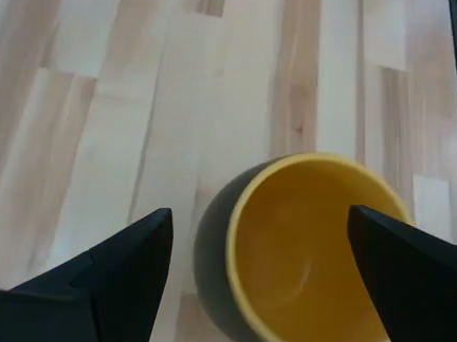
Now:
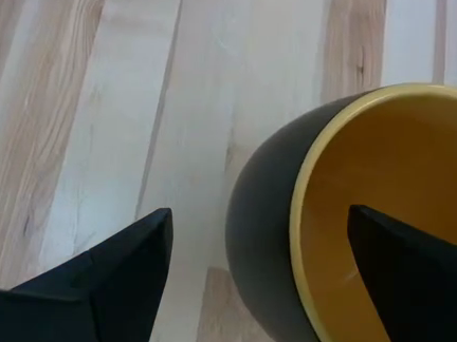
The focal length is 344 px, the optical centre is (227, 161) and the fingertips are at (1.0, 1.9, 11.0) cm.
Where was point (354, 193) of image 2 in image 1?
[284, 232]
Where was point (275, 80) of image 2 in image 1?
[232, 140]
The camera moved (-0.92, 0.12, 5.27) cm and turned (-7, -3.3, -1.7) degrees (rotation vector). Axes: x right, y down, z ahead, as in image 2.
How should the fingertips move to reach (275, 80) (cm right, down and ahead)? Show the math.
In image 1: (232, 140)
Lens distortion: small
Without the rotation = (232, 140) rotated by (7, 3.3, 1.7) degrees = (253, 98)
Parallax in x = 253 - 275 = -22 px
Pixels from centre = 253 - 227 = 26 px
Depth = (focal length * move right - pixels from centre * move ahead) / parallax = (344 * (-0.92) - 26 * 5.27) / (-22) = (-316.48 - 137.02) / (-22) = -453.5 / (-22) = 20.6 cm
Right of the camera = (x - centre x) * depth / focal length = (275 - 227) * 20.6 / 344 = 2.9 cm
Down from the camera = (y - centre y) * depth / focal length = (80 - 161) * 20.6 / 344 = -4.9 cm
From the fingertips = (right, down, depth) - fingertips = (2.9, -4.9, 20.6) - (1.0, 1.9, 11.0) = (1.9, -6.8, 9.6) cm
If I closed now, would that point be between the fingertips? no
